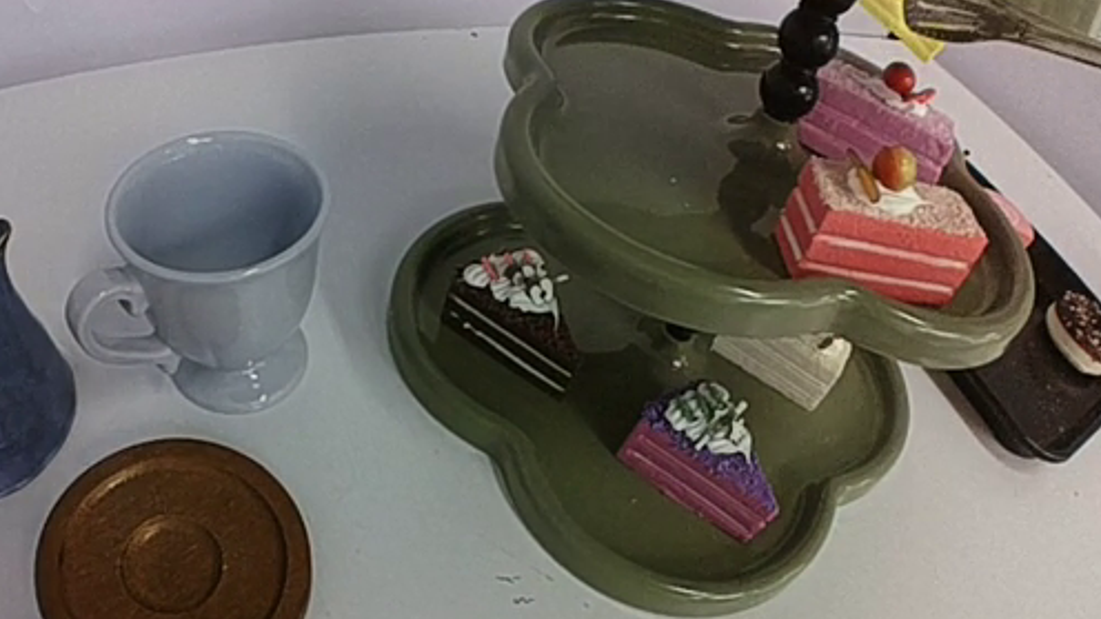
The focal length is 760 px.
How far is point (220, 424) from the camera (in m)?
0.318
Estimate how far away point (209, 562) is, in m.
0.270
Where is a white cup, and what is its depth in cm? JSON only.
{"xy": [216, 216], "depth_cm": 31.3}
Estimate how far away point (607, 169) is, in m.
0.253
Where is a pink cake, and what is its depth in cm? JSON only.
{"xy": [906, 245], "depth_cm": 20.9}
